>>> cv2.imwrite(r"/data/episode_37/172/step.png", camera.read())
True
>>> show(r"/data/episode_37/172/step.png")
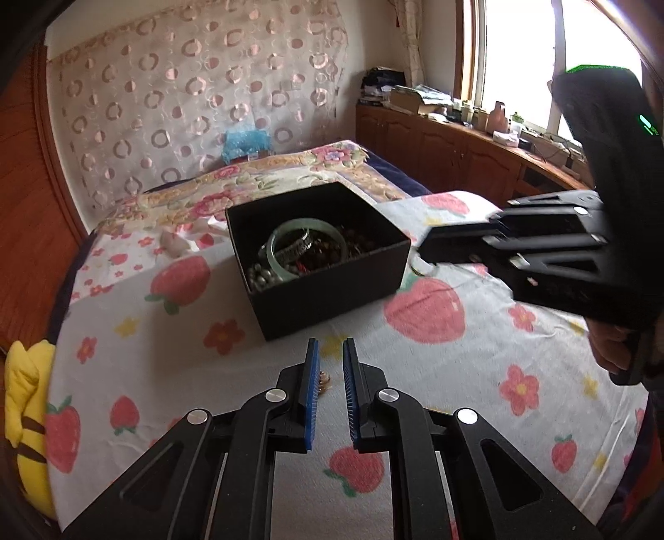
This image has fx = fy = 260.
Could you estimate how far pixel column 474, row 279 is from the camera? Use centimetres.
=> 23.8 centimeters
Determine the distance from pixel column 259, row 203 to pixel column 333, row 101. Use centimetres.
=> 203.1 centimeters
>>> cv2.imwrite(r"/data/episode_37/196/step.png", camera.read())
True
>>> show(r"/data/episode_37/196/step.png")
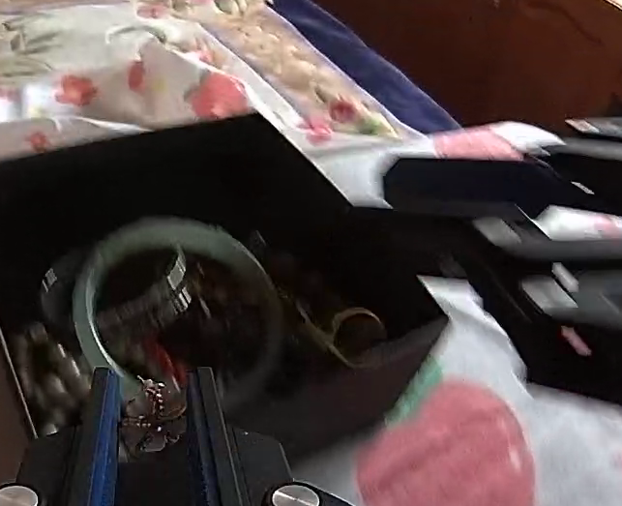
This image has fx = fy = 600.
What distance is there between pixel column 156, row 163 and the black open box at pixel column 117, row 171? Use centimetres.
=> 1.6 centimeters
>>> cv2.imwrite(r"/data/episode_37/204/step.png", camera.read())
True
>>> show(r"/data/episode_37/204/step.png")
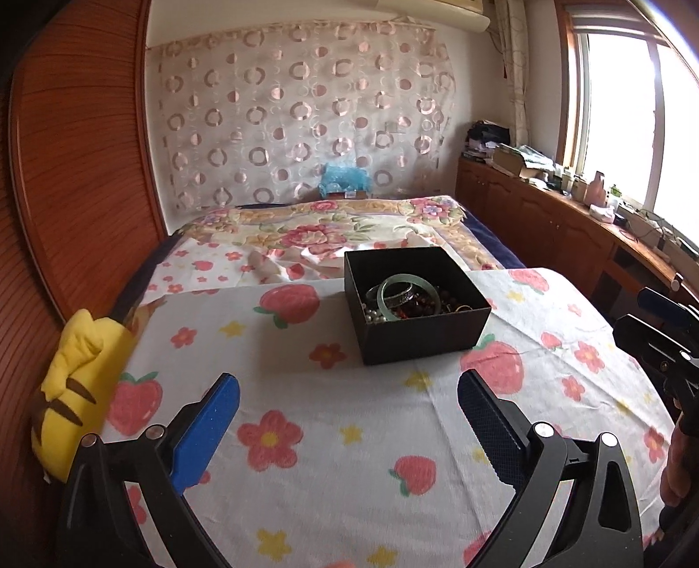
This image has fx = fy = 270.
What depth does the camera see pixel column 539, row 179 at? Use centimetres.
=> 135.2 centimeters
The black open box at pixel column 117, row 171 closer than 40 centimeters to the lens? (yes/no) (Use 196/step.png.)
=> Yes
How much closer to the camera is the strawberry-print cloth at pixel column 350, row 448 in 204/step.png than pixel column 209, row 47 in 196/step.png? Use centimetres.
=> 83.9 centimeters
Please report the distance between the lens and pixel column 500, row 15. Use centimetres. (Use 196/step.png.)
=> 135.1 centimeters
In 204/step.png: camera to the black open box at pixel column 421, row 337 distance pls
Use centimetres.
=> 23.8 centimeters
